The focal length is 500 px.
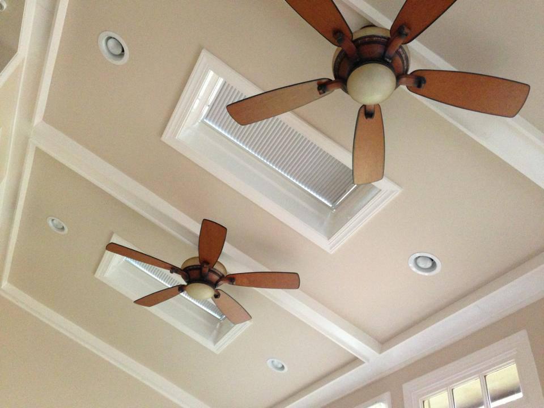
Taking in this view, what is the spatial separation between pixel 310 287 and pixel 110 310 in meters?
2.32

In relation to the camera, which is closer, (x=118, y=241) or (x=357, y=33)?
(x=357, y=33)

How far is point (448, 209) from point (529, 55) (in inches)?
36.0

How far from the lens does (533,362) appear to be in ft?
8.95

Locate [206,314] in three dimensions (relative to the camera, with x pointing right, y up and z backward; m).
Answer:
(-0.61, -1.03, -4.69)

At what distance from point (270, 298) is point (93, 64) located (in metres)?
1.96

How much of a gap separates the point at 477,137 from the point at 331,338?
6.31 feet

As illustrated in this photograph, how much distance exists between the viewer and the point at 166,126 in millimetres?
3066

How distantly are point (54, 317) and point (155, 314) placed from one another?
1.44 m

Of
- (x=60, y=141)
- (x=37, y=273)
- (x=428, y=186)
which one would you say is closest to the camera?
(x=428, y=186)

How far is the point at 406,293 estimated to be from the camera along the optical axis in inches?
128

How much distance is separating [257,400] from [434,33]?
3850 millimetres

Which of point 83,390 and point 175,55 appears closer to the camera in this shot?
point 175,55

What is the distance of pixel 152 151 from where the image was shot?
127 inches

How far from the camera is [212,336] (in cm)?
458

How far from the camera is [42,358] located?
5535 millimetres

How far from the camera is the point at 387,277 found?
321 centimetres

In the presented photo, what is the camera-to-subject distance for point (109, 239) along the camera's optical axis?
4062 millimetres

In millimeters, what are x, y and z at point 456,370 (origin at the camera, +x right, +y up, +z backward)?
(1170, -1055, -3201)

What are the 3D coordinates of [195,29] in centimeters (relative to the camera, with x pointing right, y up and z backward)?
(-39, 90, -259)

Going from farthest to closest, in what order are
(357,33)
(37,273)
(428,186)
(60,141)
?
(37,273)
(60,141)
(428,186)
(357,33)

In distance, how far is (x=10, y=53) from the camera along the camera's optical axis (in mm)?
2809
